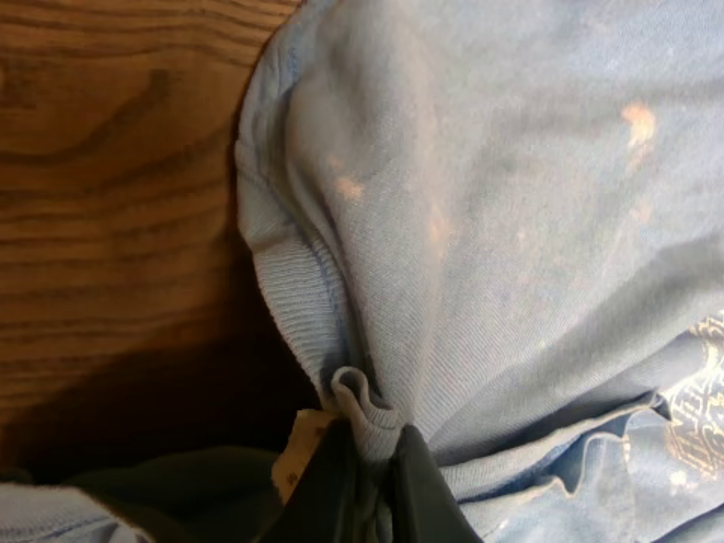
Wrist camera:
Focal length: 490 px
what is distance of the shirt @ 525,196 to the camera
15.8 cm.
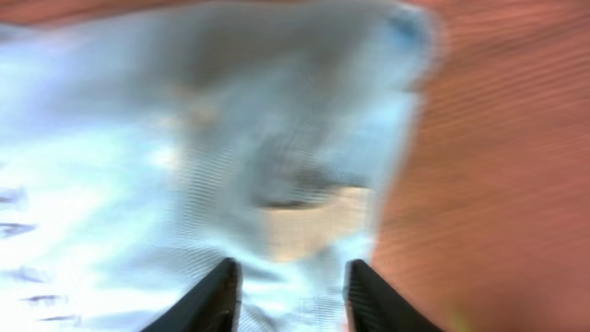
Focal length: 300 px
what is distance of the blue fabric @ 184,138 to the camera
14.7 cm.
